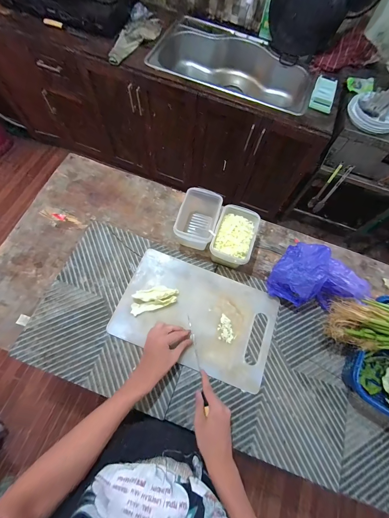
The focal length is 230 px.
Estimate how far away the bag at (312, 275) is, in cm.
58.2
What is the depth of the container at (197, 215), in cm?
66.4
